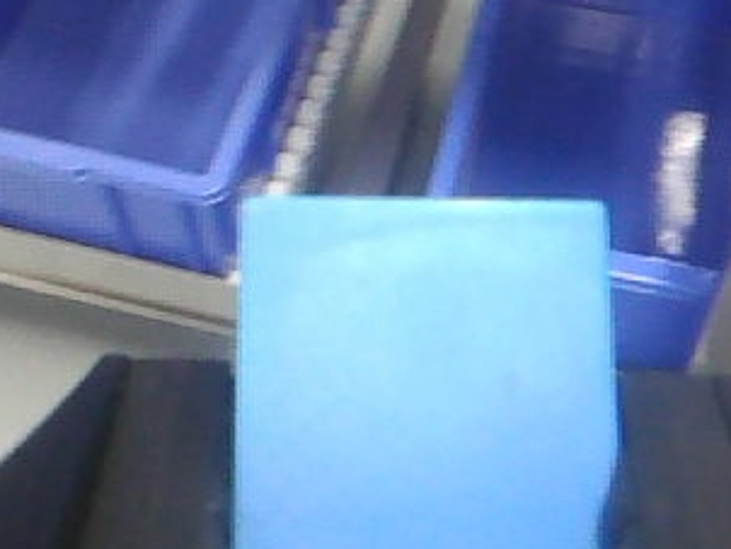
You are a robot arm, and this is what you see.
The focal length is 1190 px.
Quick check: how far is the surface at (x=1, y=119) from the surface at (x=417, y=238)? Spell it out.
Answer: One thousand eighty-six millimetres.
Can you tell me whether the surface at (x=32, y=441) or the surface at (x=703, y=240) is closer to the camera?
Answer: The surface at (x=32, y=441).
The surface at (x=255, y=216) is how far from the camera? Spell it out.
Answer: One hundred sixteen millimetres.
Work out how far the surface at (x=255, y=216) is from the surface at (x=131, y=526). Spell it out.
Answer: Thirty-three millimetres.
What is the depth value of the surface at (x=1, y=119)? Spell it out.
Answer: One thousand one hundred thirty-five millimetres.
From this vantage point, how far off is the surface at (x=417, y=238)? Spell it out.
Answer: One hundred seventeen millimetres.
